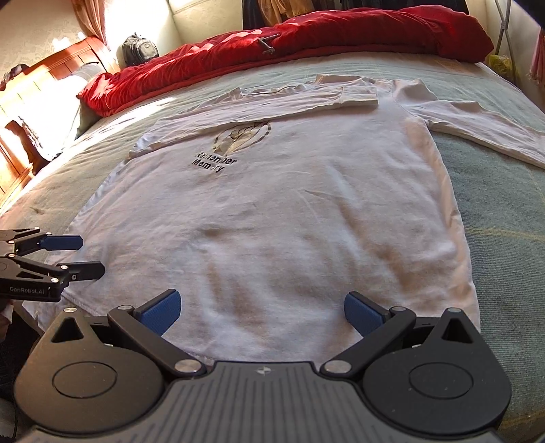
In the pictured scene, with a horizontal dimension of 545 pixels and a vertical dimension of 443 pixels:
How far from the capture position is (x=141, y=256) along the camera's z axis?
21.4 centimetres

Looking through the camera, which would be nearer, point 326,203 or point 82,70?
point 326,203

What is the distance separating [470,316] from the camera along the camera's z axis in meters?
0.107

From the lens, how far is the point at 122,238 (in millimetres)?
241

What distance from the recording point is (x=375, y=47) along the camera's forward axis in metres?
0.553

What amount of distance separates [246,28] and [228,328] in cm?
199.2

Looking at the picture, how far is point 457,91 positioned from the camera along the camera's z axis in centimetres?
31.0

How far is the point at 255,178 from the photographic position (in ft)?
0.799

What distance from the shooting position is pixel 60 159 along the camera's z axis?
75.1cm

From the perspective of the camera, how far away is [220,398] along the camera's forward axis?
0.151ft

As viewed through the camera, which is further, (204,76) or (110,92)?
(110,92)

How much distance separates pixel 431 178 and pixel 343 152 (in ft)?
0.296

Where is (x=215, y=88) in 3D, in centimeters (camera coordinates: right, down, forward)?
(-13.0, -39.3, 59.7)

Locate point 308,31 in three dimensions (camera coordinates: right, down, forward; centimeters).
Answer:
(13.4, -61.2, 57.6)

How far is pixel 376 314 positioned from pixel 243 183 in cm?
18.4

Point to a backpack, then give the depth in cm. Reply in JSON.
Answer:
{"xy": [139, 51], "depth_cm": 137.9}

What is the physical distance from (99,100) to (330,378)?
138.9 centimetres

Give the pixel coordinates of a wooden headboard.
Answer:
(63, 67)
